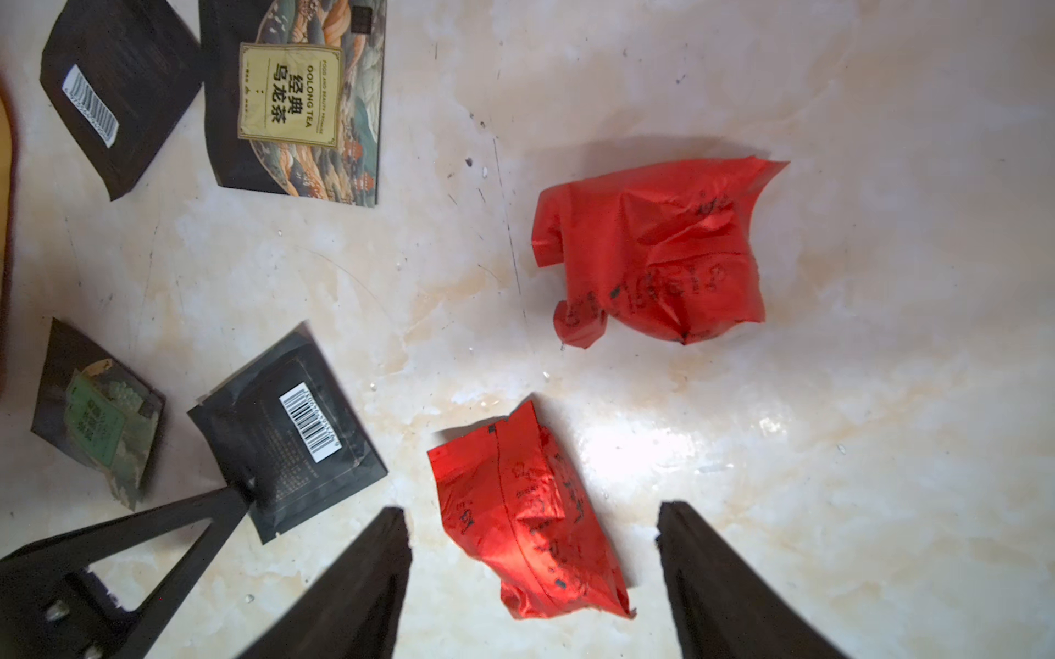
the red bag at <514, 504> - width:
49 mm
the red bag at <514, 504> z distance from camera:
143 mm
